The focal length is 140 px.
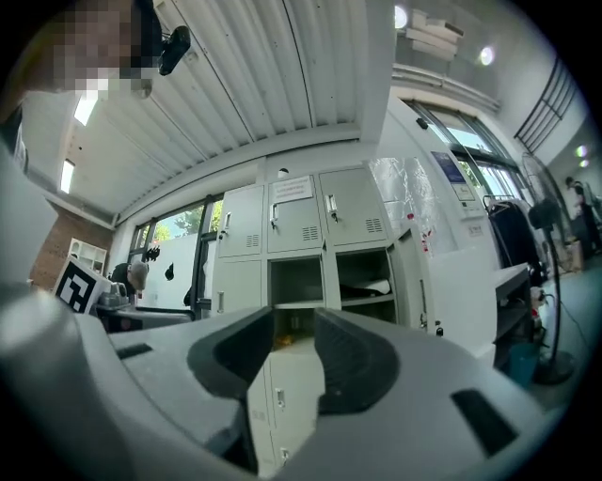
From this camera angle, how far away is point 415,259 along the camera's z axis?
337mm

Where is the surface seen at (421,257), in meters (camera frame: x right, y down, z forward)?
(0.326, 0.046, 0.296)

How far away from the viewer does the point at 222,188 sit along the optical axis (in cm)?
175.5

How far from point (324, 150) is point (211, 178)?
4.680 feet

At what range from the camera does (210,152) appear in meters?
1.503

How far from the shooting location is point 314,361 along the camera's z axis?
0.469 meters

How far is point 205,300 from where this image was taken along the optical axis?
4.566ft

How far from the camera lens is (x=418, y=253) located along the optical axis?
1.000ft

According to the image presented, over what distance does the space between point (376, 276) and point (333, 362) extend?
3.019 ft

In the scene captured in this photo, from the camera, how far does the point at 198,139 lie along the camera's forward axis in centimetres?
129.0

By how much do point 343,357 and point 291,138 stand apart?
5.856 feet

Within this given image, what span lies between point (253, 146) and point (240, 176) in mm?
397

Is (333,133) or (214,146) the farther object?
(214,146)

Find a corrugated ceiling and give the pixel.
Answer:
(253, 85)

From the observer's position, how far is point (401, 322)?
43.3 cm

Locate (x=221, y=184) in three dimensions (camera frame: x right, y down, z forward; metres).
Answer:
(-0.973, -0.733, 1.683)

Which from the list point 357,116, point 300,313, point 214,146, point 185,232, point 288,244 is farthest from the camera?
point 185,232

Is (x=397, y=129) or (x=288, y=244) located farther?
(x=397, y=129)
